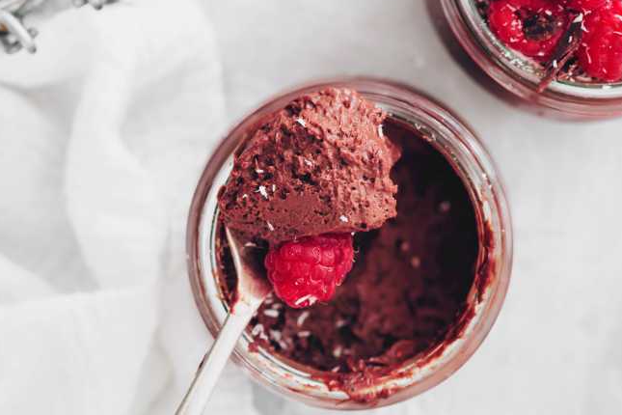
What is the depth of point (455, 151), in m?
0.467
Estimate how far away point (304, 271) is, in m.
0.445
